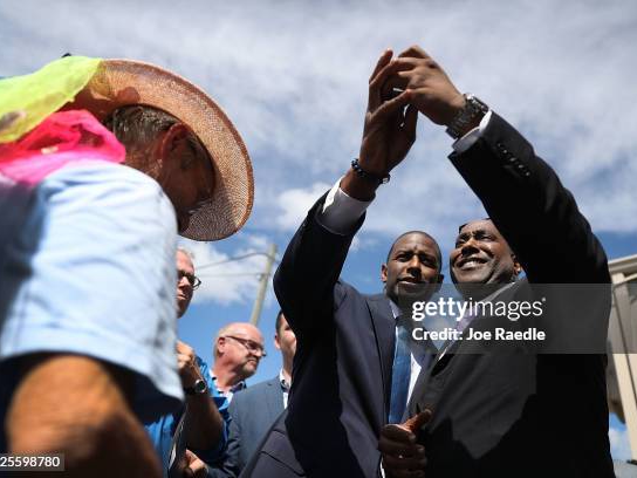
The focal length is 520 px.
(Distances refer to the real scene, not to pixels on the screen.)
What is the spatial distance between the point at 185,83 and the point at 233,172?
0.33m

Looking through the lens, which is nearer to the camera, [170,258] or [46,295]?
[46,295]

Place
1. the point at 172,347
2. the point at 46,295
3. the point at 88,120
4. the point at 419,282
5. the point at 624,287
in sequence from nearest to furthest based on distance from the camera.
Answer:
the point at 46,295, the point at 172,347, the point at 88,120, the point at 419,282, the point at 624,287

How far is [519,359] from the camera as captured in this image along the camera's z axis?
5.69 feet

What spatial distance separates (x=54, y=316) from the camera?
65cm

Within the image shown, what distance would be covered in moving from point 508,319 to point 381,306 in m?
0.58

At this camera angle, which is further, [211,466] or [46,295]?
[211,466]

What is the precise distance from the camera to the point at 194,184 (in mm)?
1428

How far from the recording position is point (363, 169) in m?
1.83

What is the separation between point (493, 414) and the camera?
1658 mm

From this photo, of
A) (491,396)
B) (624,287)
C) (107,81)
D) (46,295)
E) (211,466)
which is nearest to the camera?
(46,295)

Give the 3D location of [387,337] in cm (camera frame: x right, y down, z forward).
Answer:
(28, 40, 210)

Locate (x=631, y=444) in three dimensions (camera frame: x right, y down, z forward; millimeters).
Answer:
(2766, 1814, 4549)

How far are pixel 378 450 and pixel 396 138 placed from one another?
1.06m

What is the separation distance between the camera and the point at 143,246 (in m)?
0.75

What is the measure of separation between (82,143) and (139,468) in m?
0.60

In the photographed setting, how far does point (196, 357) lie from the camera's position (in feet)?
8.06

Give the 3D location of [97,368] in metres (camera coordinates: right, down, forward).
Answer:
(-0.27, 0.16, 0.65)

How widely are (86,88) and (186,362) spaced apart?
51.2 inches

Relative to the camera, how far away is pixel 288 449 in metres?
1.87

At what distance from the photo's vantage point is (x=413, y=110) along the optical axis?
183 centimetres

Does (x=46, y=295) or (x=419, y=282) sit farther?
(x=419, y=282)

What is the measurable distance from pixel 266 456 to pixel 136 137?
1221 mm
